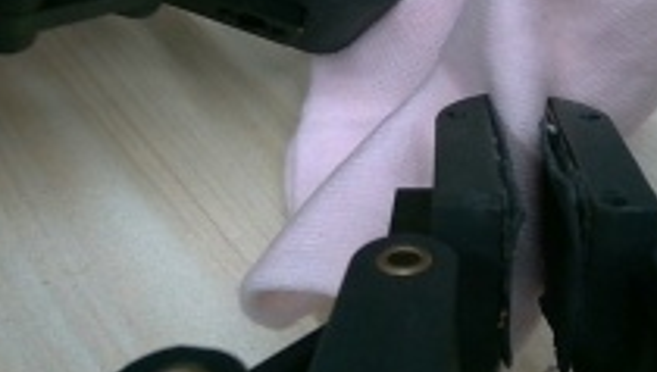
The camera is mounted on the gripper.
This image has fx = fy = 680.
Query: For the surface at (524, 301) and the surface at (89, 170), whose distance to the camera is larger?
Result: For the surface at (524, 301) versus the surface at (89, 170), the deeper object is the surface at (89, 170).
Query: Are the camera and the surface at (295, 114) separated by more than 90 mm?
Result: yes
Query: Can you measure the surface at (524, 301) to the surface at (295, 114)? No need to be exact.
Result: The surface at (295, 114) lies at a distance from the surface at (524, 301) of about 82 mm.
